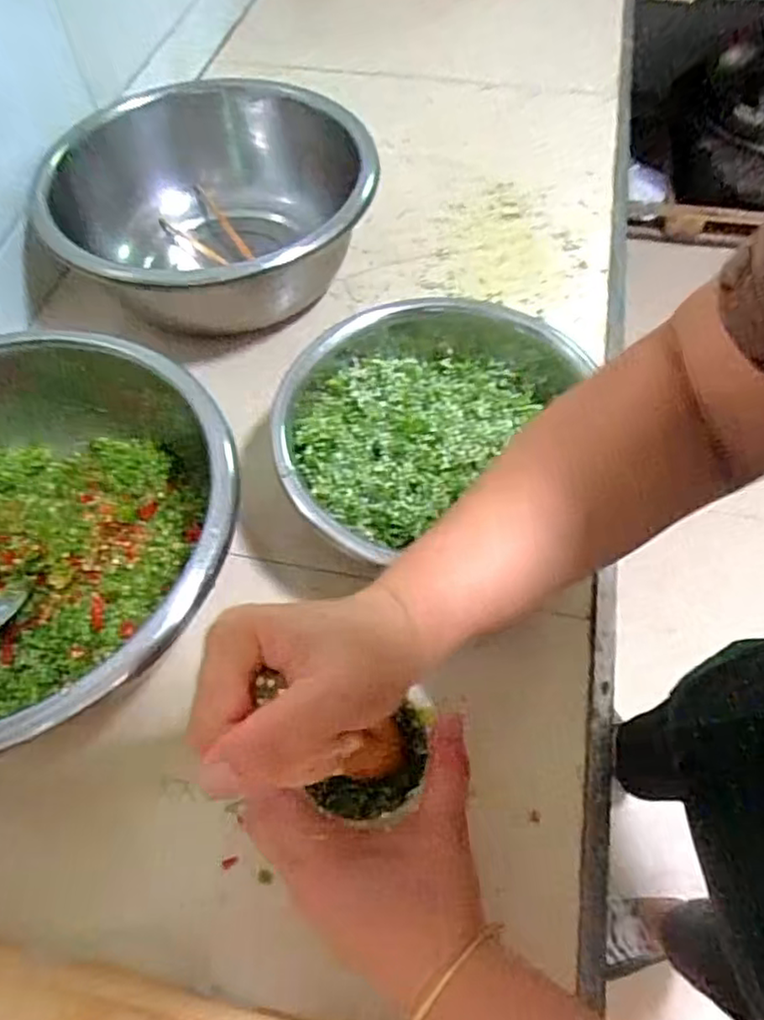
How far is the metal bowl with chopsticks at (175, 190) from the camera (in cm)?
68.3
